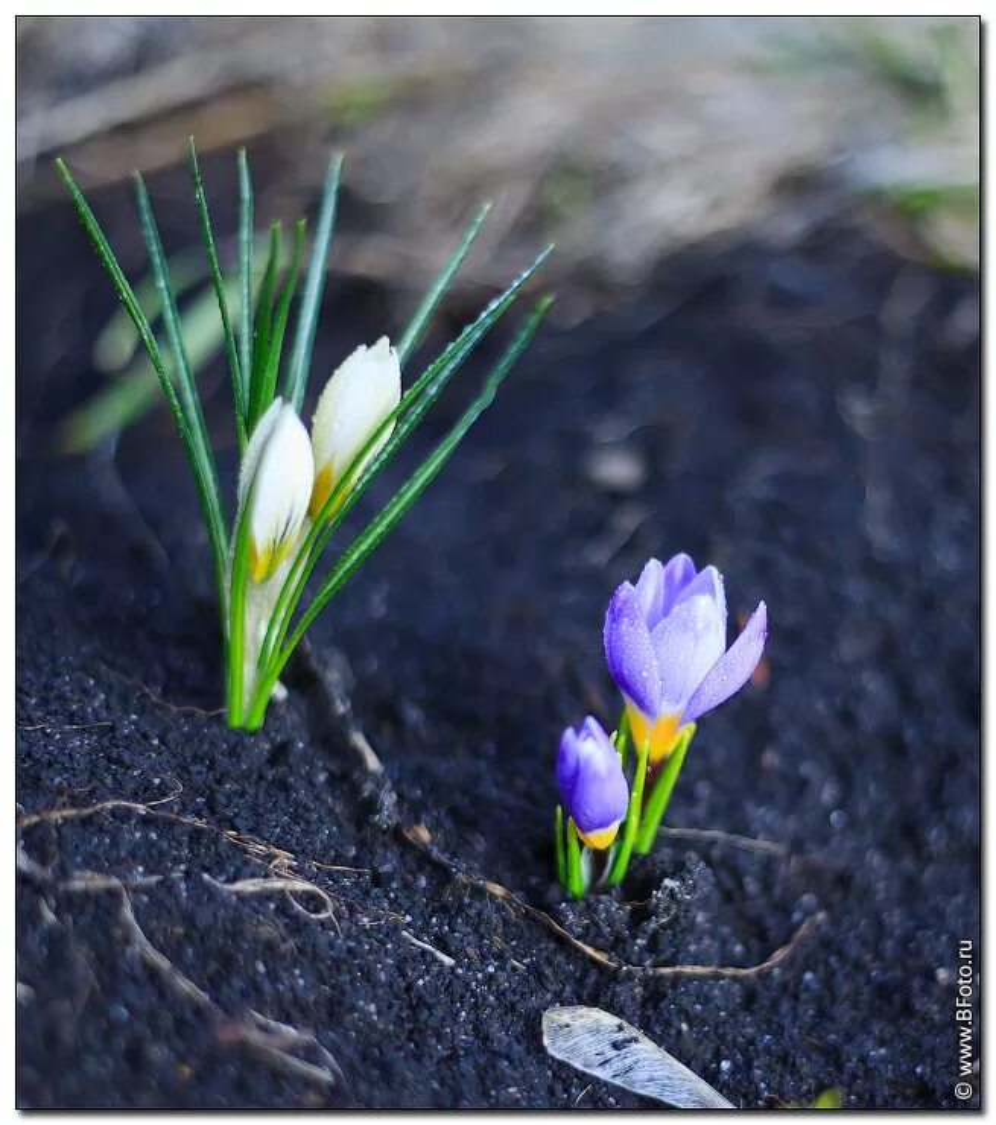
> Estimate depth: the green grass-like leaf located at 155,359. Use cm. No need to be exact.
32 centimetres.
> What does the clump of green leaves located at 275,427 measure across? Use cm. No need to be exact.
10 centimetres.
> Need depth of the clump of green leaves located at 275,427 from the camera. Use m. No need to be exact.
0.31 metres.
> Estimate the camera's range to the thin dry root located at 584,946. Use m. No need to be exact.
0.34 metres.
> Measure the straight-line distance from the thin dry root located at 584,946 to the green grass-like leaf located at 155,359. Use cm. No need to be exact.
13 centimetres.
